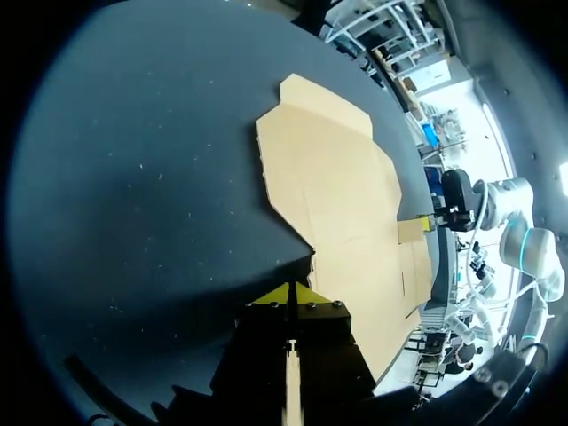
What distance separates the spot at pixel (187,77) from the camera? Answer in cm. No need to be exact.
Somewhere near 10 cm.
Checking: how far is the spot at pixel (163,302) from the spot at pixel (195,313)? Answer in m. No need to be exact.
My estimate is 0.02 m.
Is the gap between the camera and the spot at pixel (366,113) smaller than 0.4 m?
yes
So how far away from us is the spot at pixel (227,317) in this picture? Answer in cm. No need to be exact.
10 cm.
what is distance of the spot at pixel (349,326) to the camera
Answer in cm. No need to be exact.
The depth is 7 cm.
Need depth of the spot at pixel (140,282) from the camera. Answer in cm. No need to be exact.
Estimated at 7 cm.
